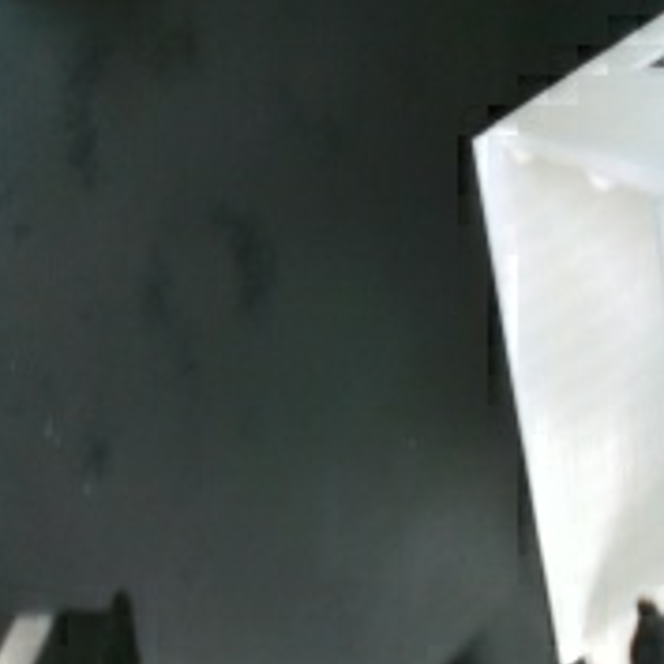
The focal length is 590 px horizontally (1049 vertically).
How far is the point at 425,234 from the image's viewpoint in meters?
0.193

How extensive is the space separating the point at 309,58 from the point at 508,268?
0.250 ft

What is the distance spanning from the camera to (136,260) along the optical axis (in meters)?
0.185

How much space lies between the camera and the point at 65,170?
180 millimetres

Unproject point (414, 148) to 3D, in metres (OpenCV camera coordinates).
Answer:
(0.026, -0.033, 0.189)

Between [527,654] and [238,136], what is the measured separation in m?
0.147

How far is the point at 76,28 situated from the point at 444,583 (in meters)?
0.156

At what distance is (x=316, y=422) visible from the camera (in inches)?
7.80

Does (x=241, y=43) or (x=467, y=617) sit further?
(x=467, y=617)

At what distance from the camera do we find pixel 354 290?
0.634ft

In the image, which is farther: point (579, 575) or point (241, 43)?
point (579, 575)

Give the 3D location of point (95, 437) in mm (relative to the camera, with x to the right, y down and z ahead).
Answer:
(-75, 19, 191)

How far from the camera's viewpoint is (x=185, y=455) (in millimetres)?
195

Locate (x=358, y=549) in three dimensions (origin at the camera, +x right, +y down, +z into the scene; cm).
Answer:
(0.9, 4.3, 20.6)

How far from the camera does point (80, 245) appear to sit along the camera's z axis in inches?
7.21

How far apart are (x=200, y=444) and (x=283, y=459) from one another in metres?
0.027

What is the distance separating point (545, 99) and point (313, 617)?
125mm

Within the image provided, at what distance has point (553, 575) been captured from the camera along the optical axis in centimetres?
21.4

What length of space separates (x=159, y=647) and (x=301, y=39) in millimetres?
123

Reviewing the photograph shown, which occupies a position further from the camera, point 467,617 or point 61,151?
point 467,617

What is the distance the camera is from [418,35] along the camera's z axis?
0.184 metres
